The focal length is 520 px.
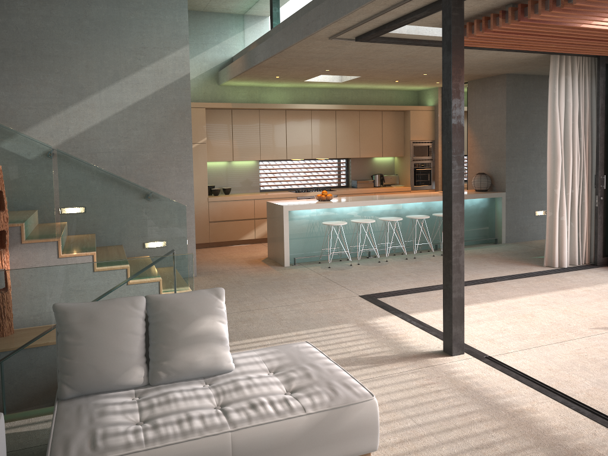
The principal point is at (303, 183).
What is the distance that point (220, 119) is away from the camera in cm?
951

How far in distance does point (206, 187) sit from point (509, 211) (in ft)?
17.5

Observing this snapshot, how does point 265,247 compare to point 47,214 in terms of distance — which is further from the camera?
point 265,247

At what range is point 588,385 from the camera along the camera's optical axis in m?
3.75

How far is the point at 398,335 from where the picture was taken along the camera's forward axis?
4.77 meters

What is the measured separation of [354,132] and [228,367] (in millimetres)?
7877

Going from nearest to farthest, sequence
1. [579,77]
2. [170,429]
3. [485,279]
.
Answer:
[170,429] < [485,279] < [579,77]

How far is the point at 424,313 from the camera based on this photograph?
5.44 meters

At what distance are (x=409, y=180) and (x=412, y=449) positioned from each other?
26.9ft

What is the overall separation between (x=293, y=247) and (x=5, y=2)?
490 cm

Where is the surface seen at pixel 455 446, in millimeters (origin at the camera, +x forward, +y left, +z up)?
(2972, -856, -1489)

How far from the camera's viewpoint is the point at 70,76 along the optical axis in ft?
21.3

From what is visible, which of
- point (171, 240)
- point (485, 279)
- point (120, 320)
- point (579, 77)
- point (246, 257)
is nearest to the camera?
point (120, 320)

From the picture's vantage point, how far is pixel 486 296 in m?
6.02

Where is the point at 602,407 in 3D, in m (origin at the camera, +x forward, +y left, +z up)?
(3.42, -1.95, -1.46)

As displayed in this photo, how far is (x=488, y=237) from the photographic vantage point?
9281mm

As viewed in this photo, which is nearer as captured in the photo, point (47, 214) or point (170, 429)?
point (170, 429)

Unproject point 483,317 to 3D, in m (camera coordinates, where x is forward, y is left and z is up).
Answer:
(5.27, -1.80, -1.35)

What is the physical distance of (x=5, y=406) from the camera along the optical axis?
131 inches

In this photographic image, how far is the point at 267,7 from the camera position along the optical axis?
864cm

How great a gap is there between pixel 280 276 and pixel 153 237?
205 cm

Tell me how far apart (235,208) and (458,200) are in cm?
583

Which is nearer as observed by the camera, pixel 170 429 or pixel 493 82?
pixel 170 429
